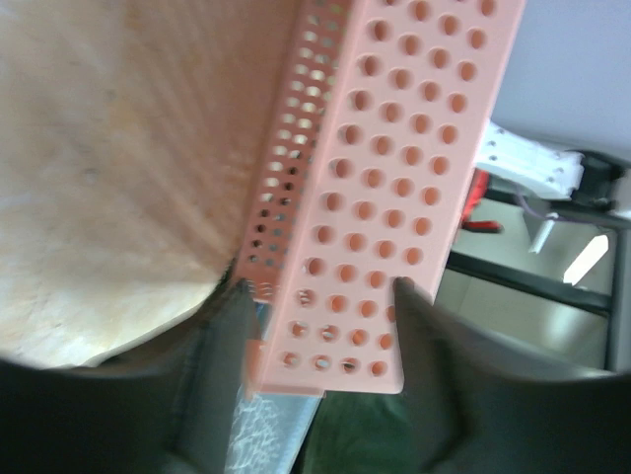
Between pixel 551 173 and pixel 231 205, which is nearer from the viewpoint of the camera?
pixel 231 205

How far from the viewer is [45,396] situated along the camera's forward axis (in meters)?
0.04

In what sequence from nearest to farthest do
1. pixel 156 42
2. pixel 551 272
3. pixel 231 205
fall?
pixel 156 42 → pixel 231 205 → pixel 551 272

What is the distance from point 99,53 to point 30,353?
0.15m

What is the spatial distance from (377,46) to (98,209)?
0.17 m

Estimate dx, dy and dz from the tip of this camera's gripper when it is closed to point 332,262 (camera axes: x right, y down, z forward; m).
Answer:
(0.005, -0.007, 0.043)

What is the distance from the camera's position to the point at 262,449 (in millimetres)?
592

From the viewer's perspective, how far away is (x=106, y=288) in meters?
0.23

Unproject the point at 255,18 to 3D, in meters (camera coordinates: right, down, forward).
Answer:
(-0.048, -0.161, 0.281)

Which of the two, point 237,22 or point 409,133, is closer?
point 409,133

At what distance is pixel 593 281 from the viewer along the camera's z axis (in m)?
4.55

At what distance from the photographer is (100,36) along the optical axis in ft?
0.59

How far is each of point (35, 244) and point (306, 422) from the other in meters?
0.70

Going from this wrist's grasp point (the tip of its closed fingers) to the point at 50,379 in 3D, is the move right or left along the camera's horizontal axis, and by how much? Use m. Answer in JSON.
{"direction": "left", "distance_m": 0.031}

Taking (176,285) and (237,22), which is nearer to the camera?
(237,22)

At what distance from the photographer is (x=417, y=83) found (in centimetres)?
17.9

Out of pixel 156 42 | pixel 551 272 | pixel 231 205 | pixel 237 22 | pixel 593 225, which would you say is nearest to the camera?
pixel 156 42

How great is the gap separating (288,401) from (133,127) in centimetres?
54.5

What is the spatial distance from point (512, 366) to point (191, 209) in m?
0.25

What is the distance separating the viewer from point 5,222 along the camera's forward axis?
0.17 metres

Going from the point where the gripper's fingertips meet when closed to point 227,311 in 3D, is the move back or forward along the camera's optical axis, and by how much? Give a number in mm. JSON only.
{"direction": "back", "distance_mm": 42}

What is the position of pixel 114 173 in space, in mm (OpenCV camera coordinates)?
(-114, -36, 211)

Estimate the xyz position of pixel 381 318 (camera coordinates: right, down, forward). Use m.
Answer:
(0.032, 0.043, 0.204)

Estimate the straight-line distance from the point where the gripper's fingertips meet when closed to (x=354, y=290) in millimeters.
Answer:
52

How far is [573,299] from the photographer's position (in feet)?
14.84

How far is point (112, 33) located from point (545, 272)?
5.53 m

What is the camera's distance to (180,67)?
0.23 meters
